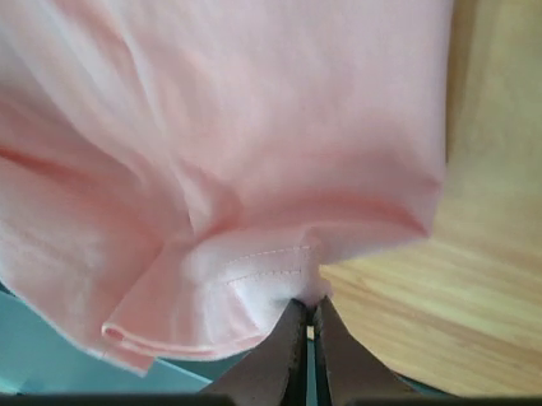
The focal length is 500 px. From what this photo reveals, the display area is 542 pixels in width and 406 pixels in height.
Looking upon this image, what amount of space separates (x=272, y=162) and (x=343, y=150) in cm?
2.9

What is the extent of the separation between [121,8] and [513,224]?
15.1 cm

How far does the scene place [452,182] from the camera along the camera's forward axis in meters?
0.166

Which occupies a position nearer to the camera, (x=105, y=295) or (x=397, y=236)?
(x=397, y=236)

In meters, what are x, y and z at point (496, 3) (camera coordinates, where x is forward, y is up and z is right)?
(0.122, 0.050, 0.057)

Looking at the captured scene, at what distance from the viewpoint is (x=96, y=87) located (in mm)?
201

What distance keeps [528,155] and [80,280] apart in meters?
0.178

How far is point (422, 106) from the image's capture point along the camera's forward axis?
0.147 meters

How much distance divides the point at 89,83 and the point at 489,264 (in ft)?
0.563

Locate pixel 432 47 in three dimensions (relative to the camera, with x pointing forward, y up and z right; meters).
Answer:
(0.134, 0.042, 0.044)

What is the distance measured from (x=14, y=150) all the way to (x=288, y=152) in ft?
0.426

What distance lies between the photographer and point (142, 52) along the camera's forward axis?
17.8 centimetres

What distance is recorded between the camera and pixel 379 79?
0.484 feet

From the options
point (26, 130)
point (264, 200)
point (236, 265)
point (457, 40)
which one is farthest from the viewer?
point (26, 130)

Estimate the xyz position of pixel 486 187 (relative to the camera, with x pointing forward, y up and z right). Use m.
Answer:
(0.161, 0.005, 0.073)

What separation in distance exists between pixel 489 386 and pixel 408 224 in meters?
0.128

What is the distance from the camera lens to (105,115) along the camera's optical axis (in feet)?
0.683

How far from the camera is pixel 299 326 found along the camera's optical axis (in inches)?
4.40

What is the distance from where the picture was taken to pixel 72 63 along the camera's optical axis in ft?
0.660

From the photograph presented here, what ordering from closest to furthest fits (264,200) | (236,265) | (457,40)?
(457,40) → (236,265) → (264,200)

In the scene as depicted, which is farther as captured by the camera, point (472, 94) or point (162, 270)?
point (162, 270)

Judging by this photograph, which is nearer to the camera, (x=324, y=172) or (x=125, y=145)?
(x=324, y=172)

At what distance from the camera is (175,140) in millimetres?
197
